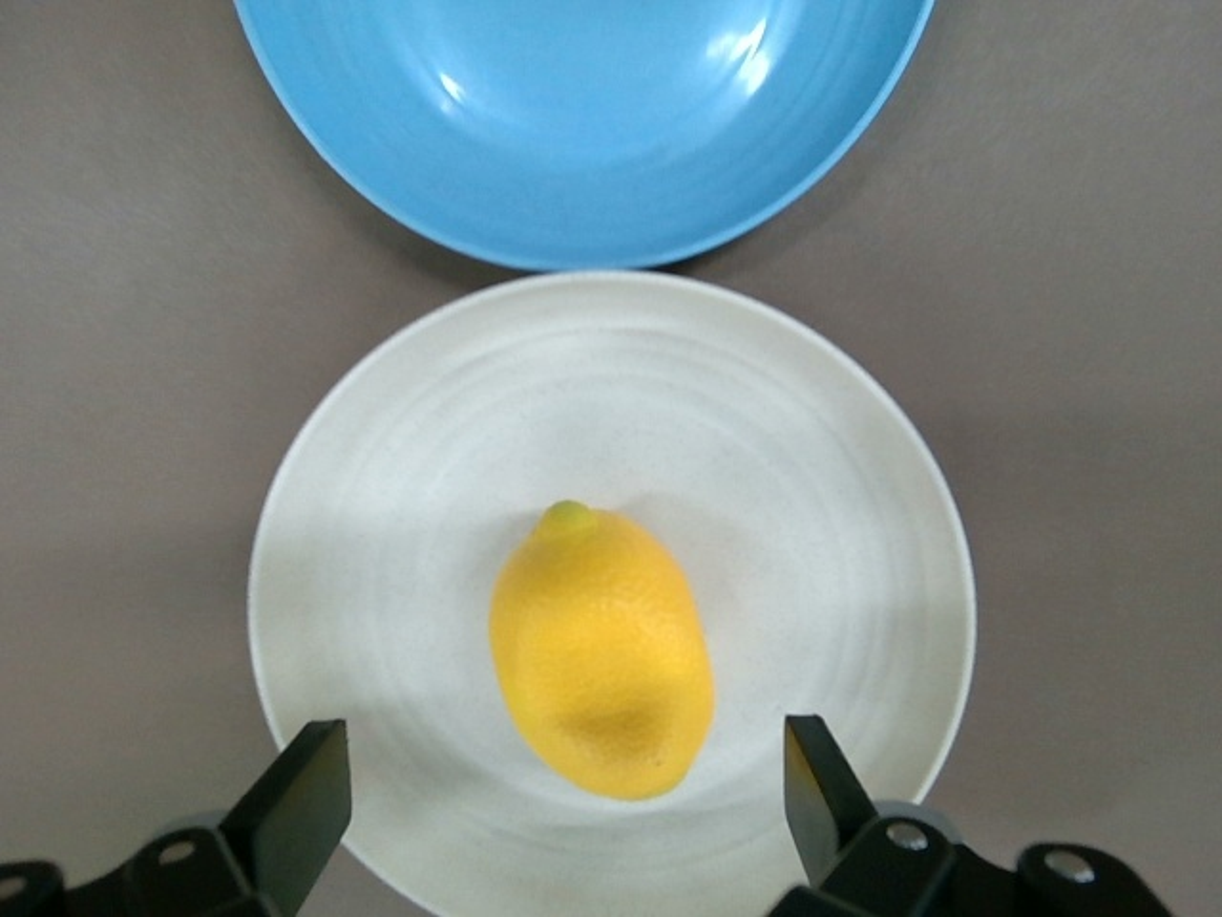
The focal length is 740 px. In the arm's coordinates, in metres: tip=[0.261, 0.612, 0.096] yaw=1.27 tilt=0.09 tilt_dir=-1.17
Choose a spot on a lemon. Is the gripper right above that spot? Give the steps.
Lemon: pixel (600, 658)
Where the gripper would land: (582, 665)
Error right in the image ≈ 0.005 m
Error up in the image ≈ 0.001 m
Image right, in the arm's axes = (cos(yaw), sin(yaw)) = (cos(1.27), sin(1.27)) = (0.296, 0.955)
Image up, in the arm's axes = (-sin(yaw), cos(yaw)) = (-0.955, 0.296)
Move = error right × image right + error up × image up = 0.005 × (0.296, 0.955) + 0.001 × (-0.955, 0.296) = (0.001, 0.005) m
New position = tip + move = (0.261, 0.612) + (0.001, 0.005) = (0.262, 0.617) m
Length of the move = √(0.001² + 0.005²) = 0.005 m
Lined up (within 0.02 m)? 0.005 < 0.02, so yes
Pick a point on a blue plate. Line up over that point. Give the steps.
Blue plate: pixel (541, 134)
Where the gripper would land: (582, 665)
Error right in the image ≈ -0.016 m
Error up in the image ≈ 0.146 m
Image right, in the arm's axes = (cos(yaw), sin(yaw)) = (cos(1.27), sin(1.27)) = (0.296, 0.955)
Image up, in the arm's axes = (-sin(yaw), cos(yaw)) = (-0.955, 0.296)
Move = error right × image right + error up × image up = -0.016 × (0.296, 0.955) + 0.146 × (-0.955, 0.296) = (-0.144, 0.028) m
New position = tip + move = (0.261, 0.612) + (-0.144, 0.028) = (0.117, 0.640) m
Length of the move = √((-0.144)² + 0.028²) = 0.147 m
Lined up before moving (within 0.02 m)? 0.147 ≥ 0.02, so no
